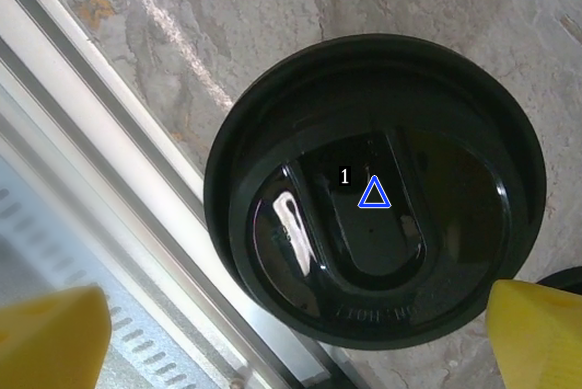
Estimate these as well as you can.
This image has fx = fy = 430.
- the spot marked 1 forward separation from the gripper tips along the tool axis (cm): 1.2
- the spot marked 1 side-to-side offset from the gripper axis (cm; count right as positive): +1.7
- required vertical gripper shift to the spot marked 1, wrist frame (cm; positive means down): -2.1
